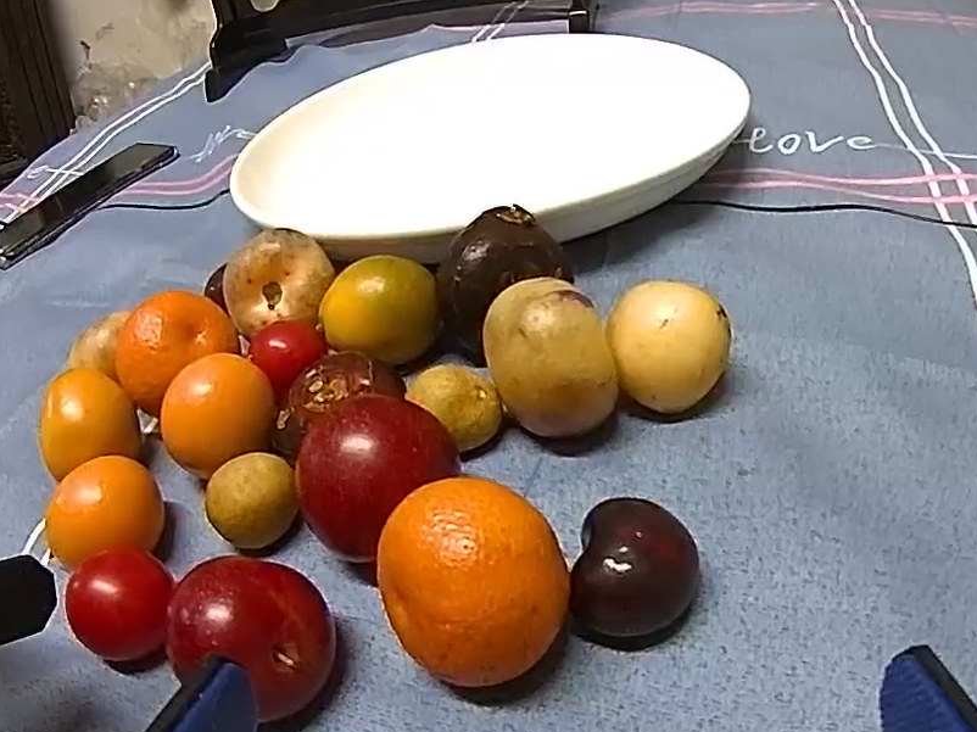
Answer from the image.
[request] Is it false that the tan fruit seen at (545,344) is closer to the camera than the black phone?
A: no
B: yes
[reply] A
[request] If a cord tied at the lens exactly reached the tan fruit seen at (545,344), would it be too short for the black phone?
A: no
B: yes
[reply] B
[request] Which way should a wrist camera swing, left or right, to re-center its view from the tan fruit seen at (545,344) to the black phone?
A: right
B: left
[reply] B
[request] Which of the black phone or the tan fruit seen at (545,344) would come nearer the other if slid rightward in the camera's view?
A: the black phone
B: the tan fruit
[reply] A
